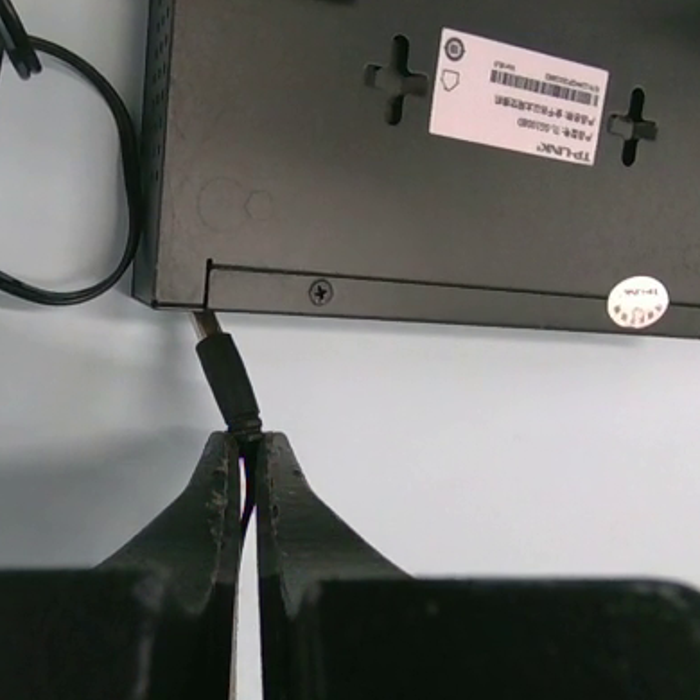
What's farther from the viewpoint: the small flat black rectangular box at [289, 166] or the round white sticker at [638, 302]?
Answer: the round white sticker
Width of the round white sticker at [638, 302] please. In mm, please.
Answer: 13 mm
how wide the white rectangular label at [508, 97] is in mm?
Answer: 22 mm
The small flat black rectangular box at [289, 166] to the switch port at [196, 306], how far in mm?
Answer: 33 mm
